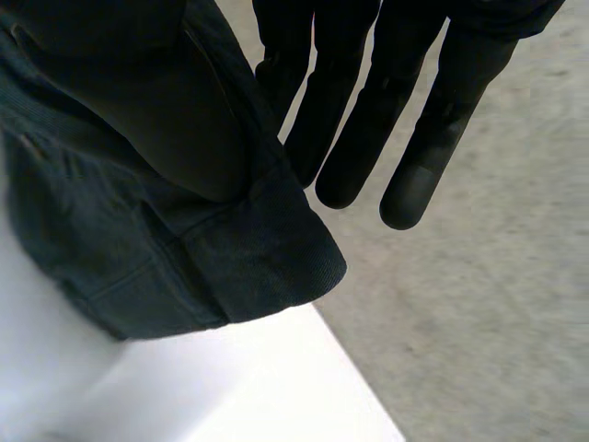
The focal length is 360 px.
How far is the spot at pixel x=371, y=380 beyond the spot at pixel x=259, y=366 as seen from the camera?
8.0 inches

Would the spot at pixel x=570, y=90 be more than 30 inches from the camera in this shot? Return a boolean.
false

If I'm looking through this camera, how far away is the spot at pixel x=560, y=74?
22.0 inches

